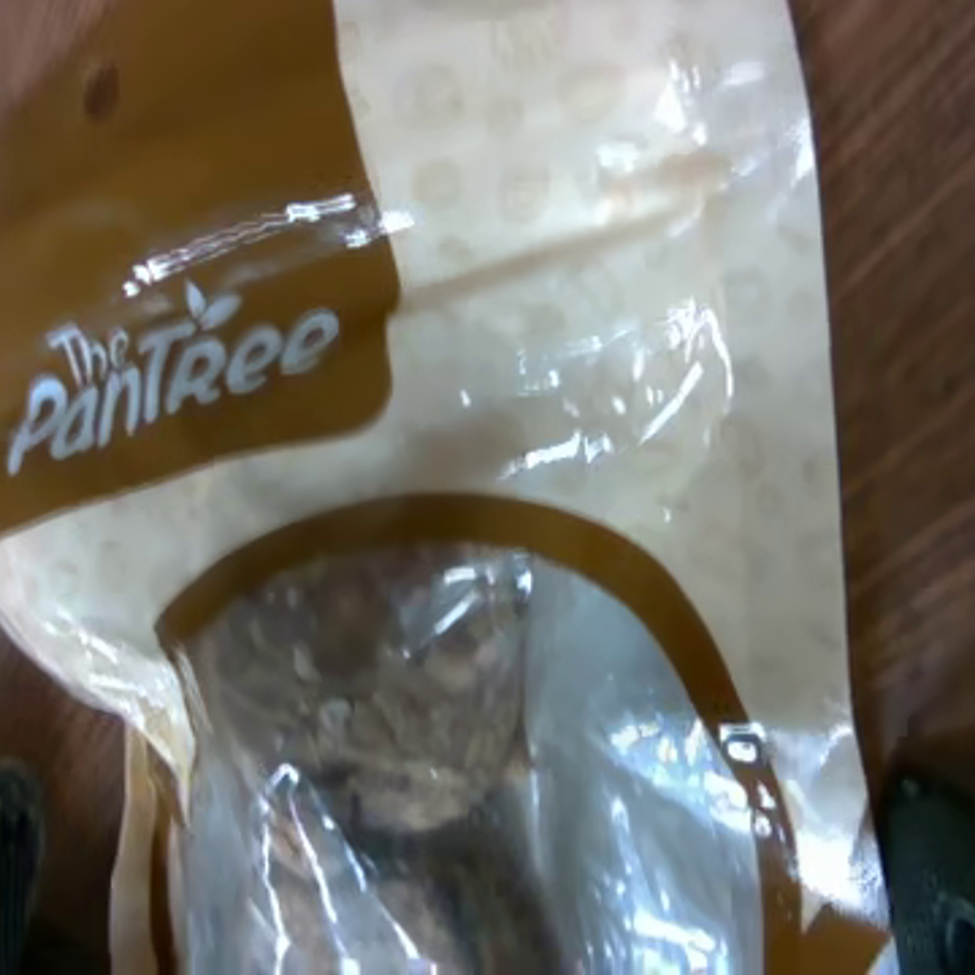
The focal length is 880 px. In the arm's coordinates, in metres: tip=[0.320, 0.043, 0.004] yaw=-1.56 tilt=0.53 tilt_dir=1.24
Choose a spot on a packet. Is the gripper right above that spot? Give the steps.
Packet: at (356, 431)
Going straight down, the gripper lands at: (516, 751)
Error right in the picture ≈ -0.021 m
Error up in the picture ≈ 0.038 m
Picture right, in the arm's axes = (cos(yaw), sin(yaw)) = (cos(-1.56), sin(-1.56)) = (0.011, -1.000)
Picture up, in the arm's axes = (-sin(yaw), cos(yaw)) = (1.000, 0.011)
Move = error right × picture right + error up × picture up = -0.021 × (0.011, -1.000) + 0.038 × (1.000, 0.011) = (0.038, 0.021) m
New position = tip + move = (0.320, 0.043) + (0.038, 0.021) = (0.358, 0.064) m
Distance to move = √(0.038² + 0.021²) = 0.043 m
Lined up (within 0.02 m)? 0.043 ≥ 0.02, so no
